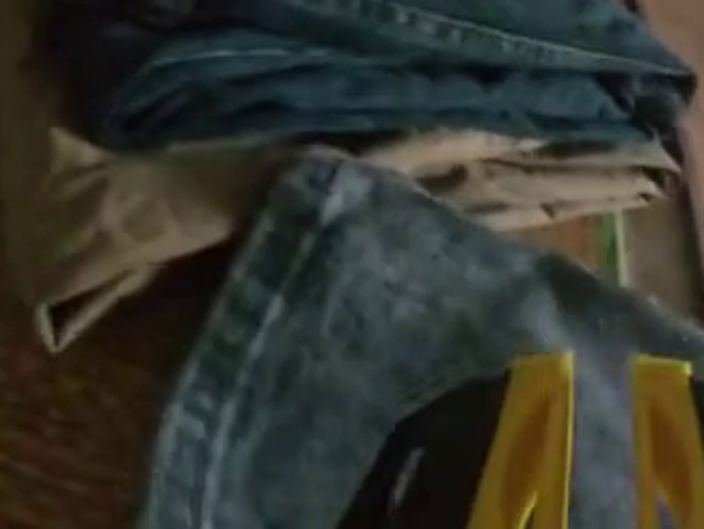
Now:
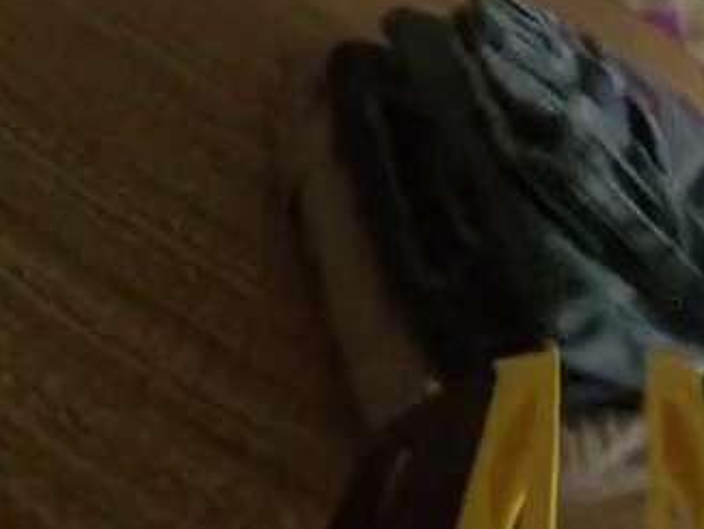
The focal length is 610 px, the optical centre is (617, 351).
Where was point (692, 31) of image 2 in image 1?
out of view
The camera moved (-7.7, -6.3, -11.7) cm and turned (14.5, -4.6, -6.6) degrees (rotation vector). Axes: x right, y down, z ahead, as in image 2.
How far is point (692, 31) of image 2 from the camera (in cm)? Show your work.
Match in image 1: out of view, so can't triangulate
Estimated depth ≈ 186.0 cm
